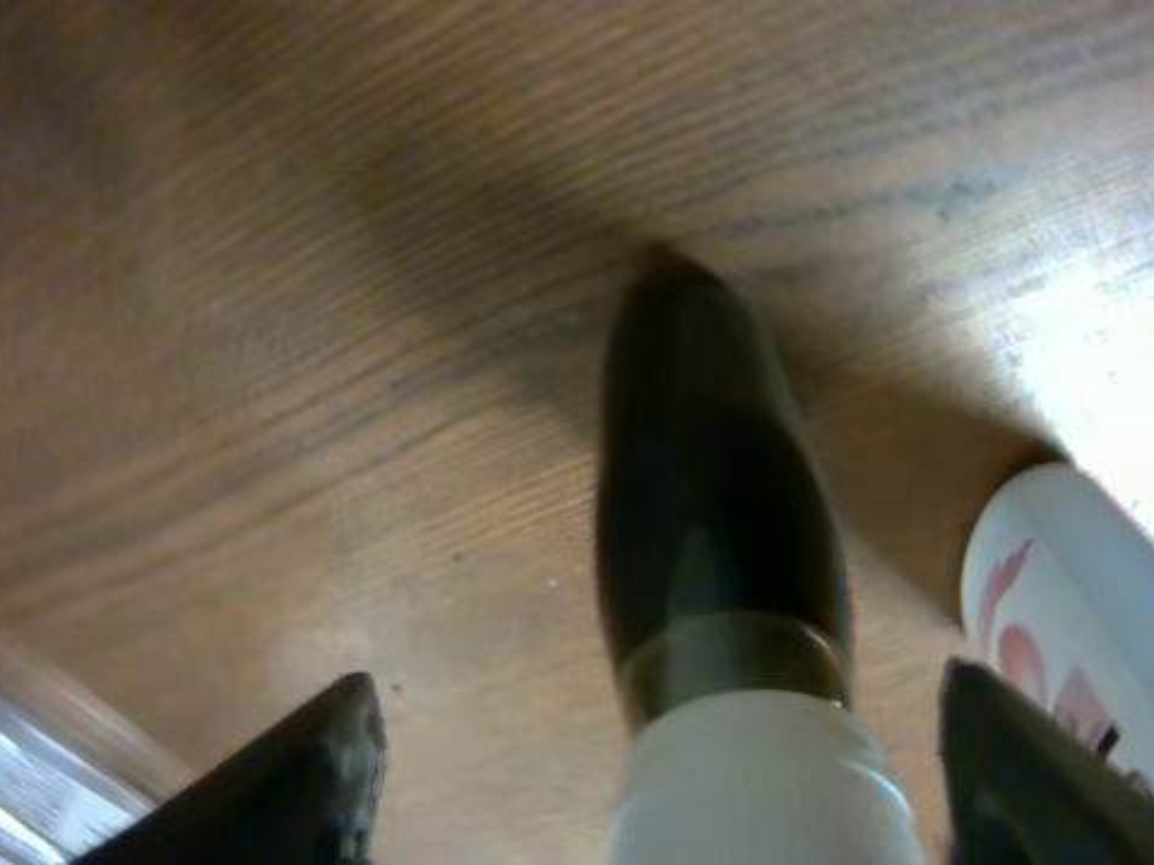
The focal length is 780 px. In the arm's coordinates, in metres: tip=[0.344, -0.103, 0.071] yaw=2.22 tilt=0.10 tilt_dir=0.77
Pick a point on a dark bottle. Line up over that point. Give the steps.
Dark bottle: at (724, 613)
Going straight down, the gripper lands at: (627, 400)
Offset right in the picture: about 0.011 m
Offset up in the picture: about 0.012 m, ignoring height (the point only appears below the landing spot because of the viewpoint)
Picture right, in the arm's axes = (cos(yaw), sin(yaw)) = (cos(2.22), sin(2.22)) = (-0.605, 0.797)
Picture up, in the arm's axes = (-sin(yaw), cos(yaw)) = (-0.797, -0.605)
Move = offset right * picture right + offset up * picture up = 0.011 * (-0.605, 0.797) + 0.012 * (-0.797, -0.605) = (-0.016, 0.002) m
New position = tip + move = (0.344, -0.103) + (-0.016, 0.002) = (0.328, -0.101) m
Length of the move = sqrt((-0.016)^2 + 0.002^2) = 0.016 m
Lined up to begin with (within 0.02 m)? 0.016 < 0.02, so yes
